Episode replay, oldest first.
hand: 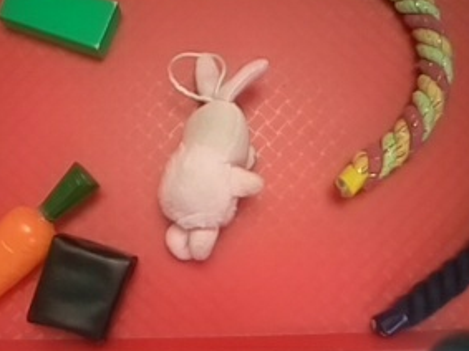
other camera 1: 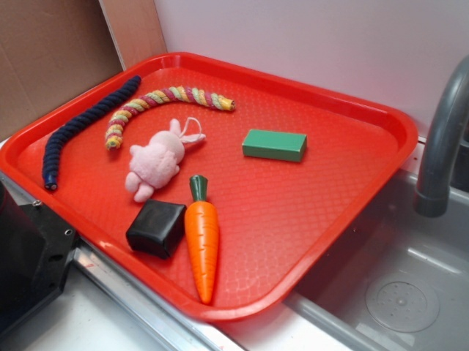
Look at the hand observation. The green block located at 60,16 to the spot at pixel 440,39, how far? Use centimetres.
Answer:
about 20.0cm
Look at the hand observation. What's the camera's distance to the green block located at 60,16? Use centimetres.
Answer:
about 29.0cm
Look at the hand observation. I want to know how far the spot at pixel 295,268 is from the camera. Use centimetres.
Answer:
about 28.3cm
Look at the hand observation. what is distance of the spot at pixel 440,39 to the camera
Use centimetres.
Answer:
about 29.1cm
